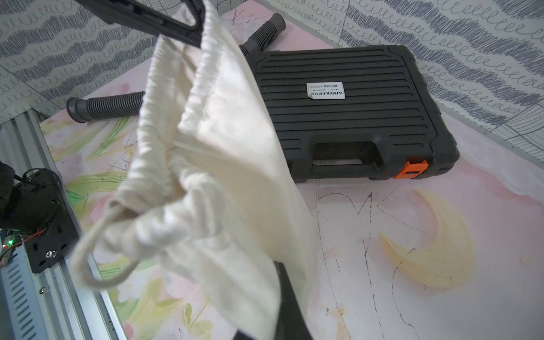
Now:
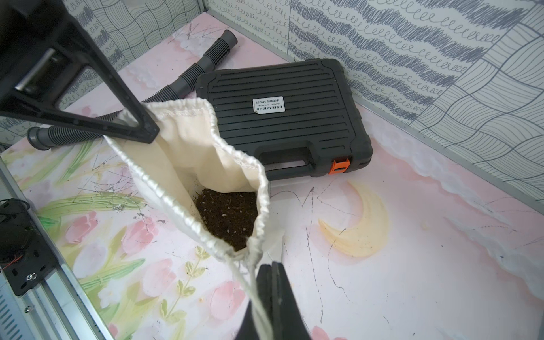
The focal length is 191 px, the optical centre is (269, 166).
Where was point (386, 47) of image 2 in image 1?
[479, 30]
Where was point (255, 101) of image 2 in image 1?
[309, 85]
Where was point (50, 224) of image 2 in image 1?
[76, 200]
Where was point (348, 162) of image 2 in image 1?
[425, 165]
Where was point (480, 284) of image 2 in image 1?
out of view
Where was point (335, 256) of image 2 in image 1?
[401, 282]
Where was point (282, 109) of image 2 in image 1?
[342, 96]
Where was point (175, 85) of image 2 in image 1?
hidden
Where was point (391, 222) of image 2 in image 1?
[476, 249]
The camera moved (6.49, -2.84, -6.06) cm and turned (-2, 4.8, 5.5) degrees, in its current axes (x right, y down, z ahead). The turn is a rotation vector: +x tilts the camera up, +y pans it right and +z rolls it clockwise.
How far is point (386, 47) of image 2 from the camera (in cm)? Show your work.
Same point in image 1: (479, 30)
Lens distortion: small, but non-square pixels can throw off triangulation
Depth by eye: about 42.1 cm
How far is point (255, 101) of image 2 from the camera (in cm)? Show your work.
Same point in image 1: (309, 85)
Lens distortion: small, but non-square pixels can throw off triangulation
Depth by eye: about 43.4 cm
